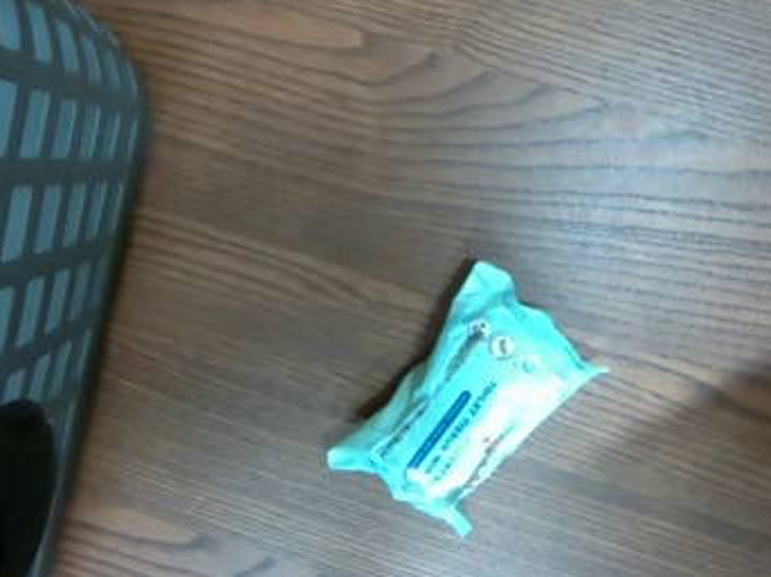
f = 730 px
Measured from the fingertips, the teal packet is 26.9 cm away.
